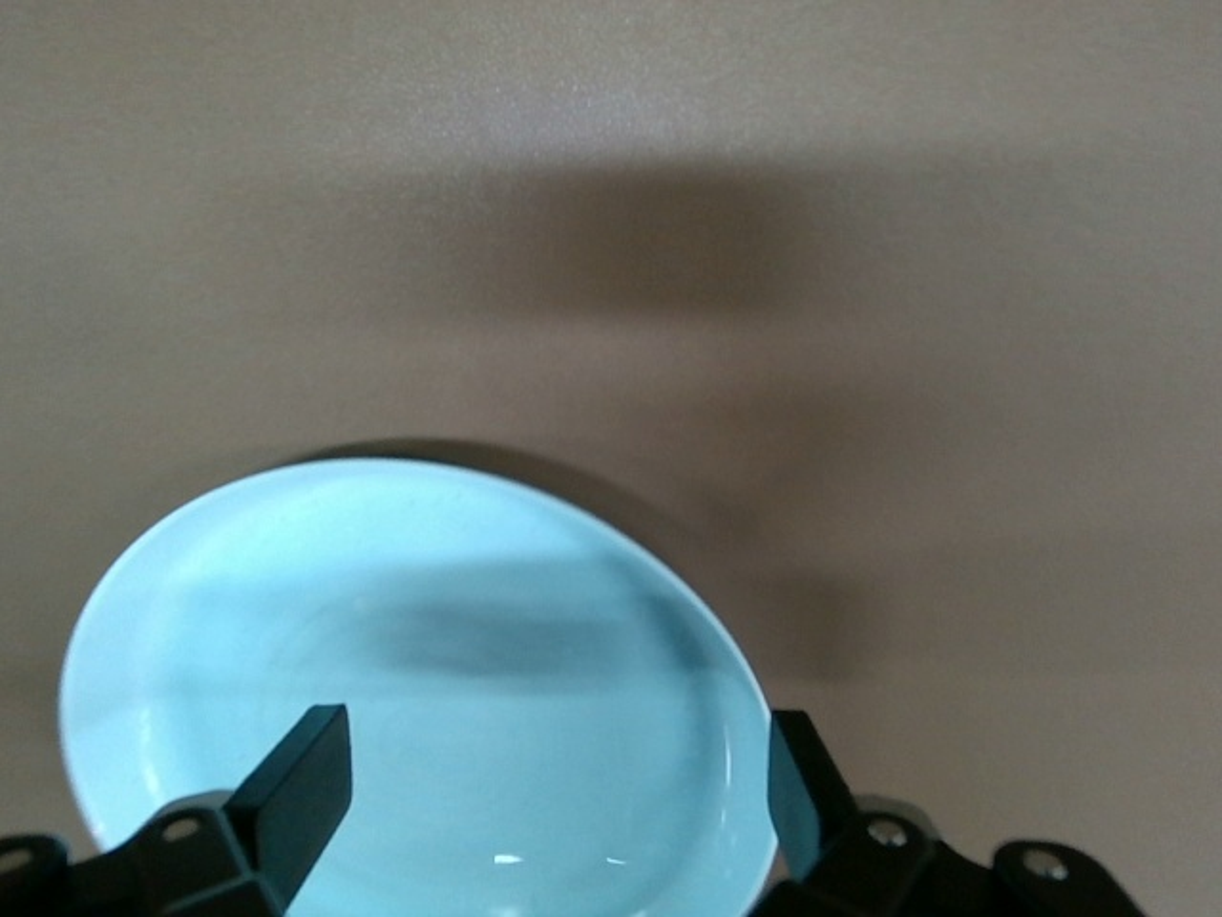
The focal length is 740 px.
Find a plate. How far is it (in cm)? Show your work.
Pixel: (558, 715)
Edges: (62, 687), (758, 687)
Apparent size = 758 - 62 = 696 px
Actual size ≈ 17.8 cm
Distance = focal length · actual size / apparent size = 740 · 17.8 / 696 = 18.9 cm
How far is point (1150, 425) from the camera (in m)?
0.165
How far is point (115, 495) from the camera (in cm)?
18.5
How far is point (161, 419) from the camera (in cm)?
17.7
